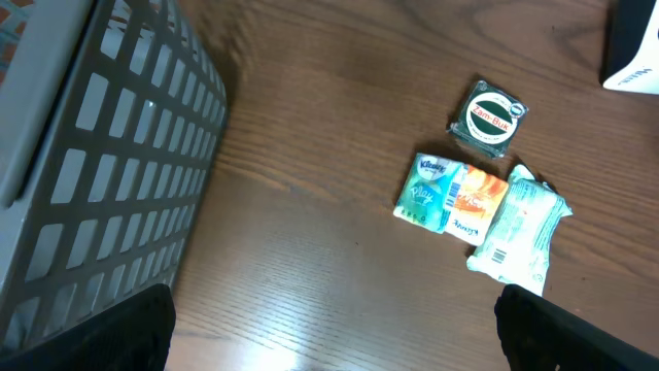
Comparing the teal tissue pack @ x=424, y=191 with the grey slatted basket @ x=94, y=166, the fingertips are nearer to the grey slatted basket.
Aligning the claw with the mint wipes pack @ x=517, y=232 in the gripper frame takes 0.195 m to the right and 0.125 m down.
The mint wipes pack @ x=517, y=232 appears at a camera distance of 0.349 m.
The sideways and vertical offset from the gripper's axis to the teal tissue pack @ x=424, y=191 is 0.095 m to the right and 0.083 m down.
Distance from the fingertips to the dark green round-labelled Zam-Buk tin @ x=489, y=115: 0.332 m.
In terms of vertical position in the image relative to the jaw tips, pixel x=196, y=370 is further down.
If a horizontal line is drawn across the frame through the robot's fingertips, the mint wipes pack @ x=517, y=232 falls above it.
